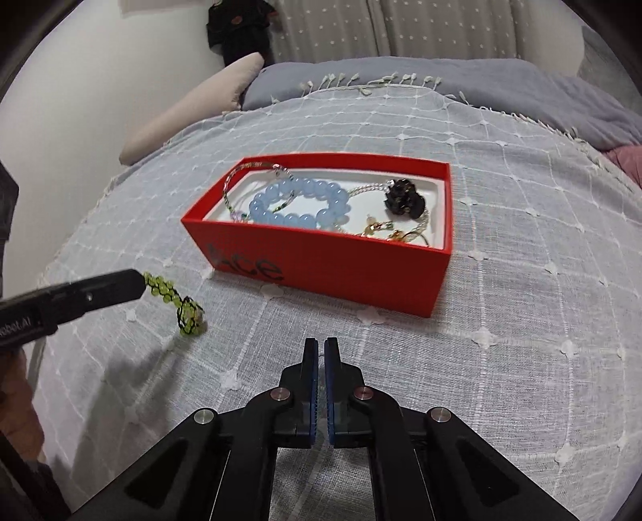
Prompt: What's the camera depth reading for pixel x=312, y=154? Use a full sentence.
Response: The depth of pixel x=312, y=154 is 180 millimeters.

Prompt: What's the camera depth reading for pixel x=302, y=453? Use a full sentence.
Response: The depth of pixel x=302, y=453 is 108 millimeters.

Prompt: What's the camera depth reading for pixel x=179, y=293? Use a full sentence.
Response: The depth of pixel x=179, y=293 is 197 millimeters.

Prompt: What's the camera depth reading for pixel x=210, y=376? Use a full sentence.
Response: The depth of pixel x=210, y=376 is 146 millimeters.

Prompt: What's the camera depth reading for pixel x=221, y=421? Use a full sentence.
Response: The depth of pixel x=221, y=421 is 69 millimeters.

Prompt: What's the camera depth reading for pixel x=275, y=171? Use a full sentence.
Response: The depth of pixel x=275, y=171 is 200 millimeters.

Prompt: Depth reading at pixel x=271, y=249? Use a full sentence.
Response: The distance between the lens and pixel x=271, y=249 is 145 millimeters.

